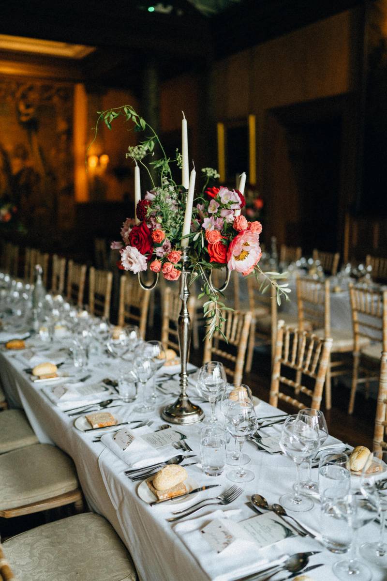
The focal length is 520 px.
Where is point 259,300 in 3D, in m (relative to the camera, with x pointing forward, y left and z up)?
(5.56, -0.70, -0.11)

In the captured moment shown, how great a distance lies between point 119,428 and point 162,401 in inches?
12.0

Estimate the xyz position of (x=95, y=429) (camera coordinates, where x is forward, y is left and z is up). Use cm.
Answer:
(195, 37, -52)

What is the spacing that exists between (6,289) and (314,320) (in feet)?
9.41

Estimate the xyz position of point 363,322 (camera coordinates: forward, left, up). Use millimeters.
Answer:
(4094, -1329, -252)

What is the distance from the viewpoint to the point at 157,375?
8.39 ft

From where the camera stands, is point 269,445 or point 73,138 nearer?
point 269,445

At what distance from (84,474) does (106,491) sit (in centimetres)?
28

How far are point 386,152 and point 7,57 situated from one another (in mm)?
7207

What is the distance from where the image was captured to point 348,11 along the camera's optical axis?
21.1ft

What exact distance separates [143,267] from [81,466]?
816mm

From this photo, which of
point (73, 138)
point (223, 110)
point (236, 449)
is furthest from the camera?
point (73, 138)

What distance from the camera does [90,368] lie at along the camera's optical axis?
104 inches

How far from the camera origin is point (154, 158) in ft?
27.4

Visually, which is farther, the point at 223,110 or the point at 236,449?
the point at 223,110

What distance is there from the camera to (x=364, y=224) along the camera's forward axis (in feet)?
21.7

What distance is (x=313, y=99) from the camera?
23.4 ft

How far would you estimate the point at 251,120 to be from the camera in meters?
8.25

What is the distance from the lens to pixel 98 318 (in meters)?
3.24

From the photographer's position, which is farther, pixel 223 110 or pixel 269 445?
pixel 223 110

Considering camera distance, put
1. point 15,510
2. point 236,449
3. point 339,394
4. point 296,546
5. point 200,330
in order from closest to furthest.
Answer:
point 296,546, point 236,449, point 15,510, point 339,394, point 200,330

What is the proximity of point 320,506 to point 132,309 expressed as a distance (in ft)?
23.3

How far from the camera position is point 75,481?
217 centimetres
